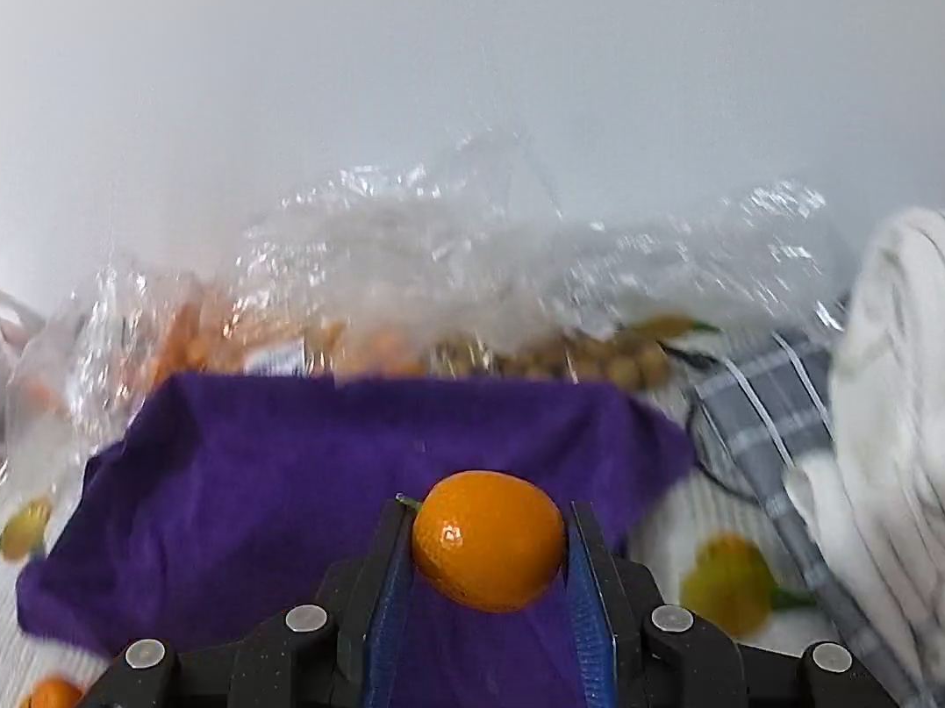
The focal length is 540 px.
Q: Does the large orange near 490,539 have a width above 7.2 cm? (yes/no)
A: No.
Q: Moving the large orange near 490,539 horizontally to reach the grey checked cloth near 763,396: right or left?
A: Right.
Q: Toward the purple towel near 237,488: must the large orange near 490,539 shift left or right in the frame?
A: Left.
